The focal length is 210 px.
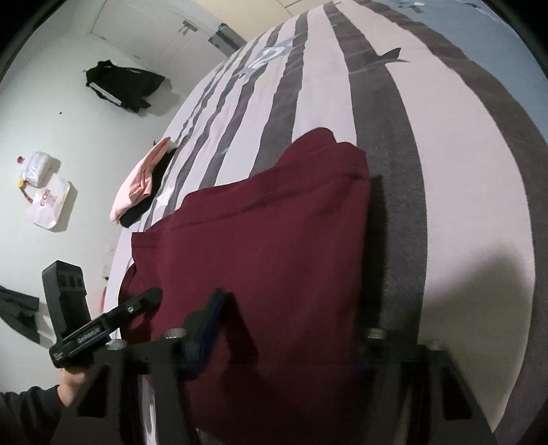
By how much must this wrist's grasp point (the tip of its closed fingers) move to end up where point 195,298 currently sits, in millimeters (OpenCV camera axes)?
(-59, 8, 15)

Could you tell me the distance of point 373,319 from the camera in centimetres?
8.6

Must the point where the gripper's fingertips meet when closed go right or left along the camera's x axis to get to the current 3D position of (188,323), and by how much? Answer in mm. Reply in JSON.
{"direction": "left", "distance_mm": 40}

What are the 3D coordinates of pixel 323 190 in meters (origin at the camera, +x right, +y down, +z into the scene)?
(0.027, -0.026, 0.112)

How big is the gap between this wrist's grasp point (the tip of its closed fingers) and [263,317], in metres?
0.026

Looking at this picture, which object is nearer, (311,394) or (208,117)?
(311,394)

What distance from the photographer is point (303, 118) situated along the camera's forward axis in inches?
6.85

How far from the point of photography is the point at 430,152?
0.090 m

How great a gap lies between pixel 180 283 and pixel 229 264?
5.8cm

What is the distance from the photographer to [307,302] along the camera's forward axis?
3.76 inches

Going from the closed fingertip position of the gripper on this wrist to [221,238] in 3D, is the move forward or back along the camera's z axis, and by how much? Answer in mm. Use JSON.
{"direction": "forward", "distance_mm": 23}

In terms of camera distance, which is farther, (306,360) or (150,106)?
(150,106)

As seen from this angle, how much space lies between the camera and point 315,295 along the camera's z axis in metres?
0.095

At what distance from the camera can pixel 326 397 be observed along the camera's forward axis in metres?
0.073

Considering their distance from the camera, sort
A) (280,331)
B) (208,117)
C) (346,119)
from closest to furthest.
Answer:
(280,331) → (346,119) → (208,117)

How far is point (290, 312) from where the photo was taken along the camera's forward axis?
0.098m

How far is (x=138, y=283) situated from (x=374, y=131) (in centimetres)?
27.1

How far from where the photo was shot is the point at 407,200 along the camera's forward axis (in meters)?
0.094

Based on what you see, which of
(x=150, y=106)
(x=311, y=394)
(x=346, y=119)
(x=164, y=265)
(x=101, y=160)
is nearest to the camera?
(x=311, y=394)

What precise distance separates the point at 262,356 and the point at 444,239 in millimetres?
107

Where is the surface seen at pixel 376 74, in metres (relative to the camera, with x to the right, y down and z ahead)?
(0.095, -0.151, 0.134)

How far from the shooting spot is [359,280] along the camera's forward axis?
0.092 meters

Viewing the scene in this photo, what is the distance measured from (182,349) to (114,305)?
55.1 centimetres

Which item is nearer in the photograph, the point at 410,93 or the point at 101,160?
the point at 410,93

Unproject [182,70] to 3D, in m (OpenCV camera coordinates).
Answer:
(-1.032, -1.882, 1.660)

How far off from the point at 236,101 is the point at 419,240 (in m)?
0.365

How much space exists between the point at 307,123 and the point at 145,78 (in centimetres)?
252.8
